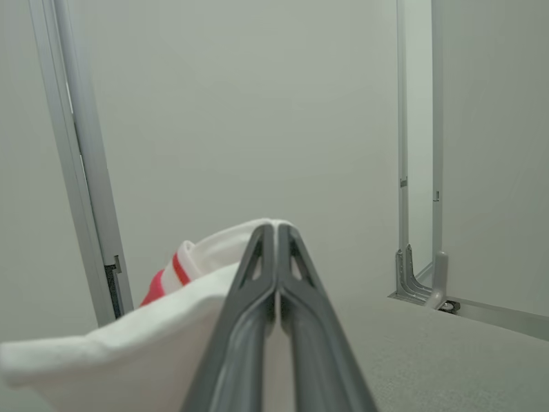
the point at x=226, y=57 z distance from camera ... 0.70 m.
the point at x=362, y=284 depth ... 1.15 m.
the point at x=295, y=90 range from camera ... 0.84 m.
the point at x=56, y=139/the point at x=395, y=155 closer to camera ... The point at x=56, y=139.
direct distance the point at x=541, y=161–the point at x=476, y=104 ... 0.24 m.
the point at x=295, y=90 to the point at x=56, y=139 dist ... 0.54 m.
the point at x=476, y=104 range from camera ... 0.99 m.
